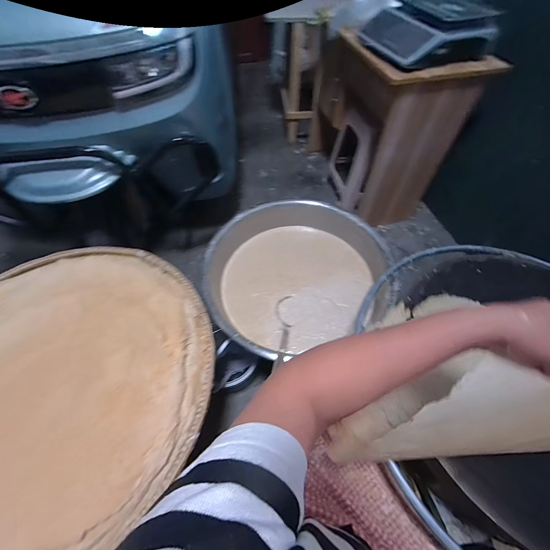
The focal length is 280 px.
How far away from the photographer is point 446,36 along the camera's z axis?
0.88m

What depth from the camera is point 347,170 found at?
1.55m

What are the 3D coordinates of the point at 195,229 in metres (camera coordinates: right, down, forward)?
(-0.426, -0.243, 1.474)

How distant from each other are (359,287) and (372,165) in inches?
26.30

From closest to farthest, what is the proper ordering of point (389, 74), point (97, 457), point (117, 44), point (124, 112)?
point (97, 457) → point (117, 44) → point (124, 112) → point (389, 74)

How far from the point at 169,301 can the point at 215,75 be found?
0.77m

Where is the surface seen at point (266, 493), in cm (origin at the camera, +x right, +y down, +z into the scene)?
(-0.6, 14.8, 18.8)

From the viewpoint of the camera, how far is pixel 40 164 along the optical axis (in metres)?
0.81

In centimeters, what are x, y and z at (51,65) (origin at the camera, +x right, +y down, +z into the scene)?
(-57.3, -53.9, 70.8)

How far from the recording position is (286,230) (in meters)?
1.01

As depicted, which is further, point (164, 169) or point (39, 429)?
point (164, 169)

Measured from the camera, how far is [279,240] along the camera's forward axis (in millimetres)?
1015

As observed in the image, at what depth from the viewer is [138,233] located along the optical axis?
1.18m

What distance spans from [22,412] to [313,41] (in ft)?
6.26

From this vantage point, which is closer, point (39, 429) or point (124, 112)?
point (39, 429)

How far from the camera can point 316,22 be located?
1.30 metres

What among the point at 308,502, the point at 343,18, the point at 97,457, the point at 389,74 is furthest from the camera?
the point at 343,18

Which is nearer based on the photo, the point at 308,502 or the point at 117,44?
the point at 308,502

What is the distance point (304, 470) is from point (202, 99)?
39.37 inches

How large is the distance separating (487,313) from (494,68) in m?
1.10

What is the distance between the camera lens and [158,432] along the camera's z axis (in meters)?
0.58

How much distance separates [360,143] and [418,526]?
4.618 feet

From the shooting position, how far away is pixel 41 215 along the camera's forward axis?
1.16 meters
